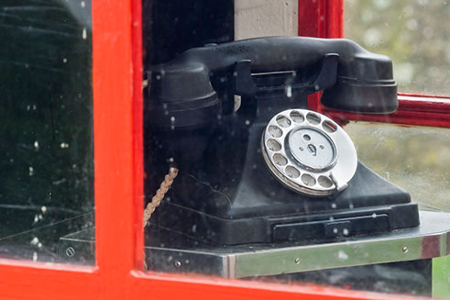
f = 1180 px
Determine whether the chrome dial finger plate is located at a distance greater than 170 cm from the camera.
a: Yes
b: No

b

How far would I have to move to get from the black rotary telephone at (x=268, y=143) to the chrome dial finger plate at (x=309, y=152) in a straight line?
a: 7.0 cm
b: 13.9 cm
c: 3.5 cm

c

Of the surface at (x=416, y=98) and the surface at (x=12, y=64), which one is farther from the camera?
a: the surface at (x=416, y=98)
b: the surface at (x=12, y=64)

a

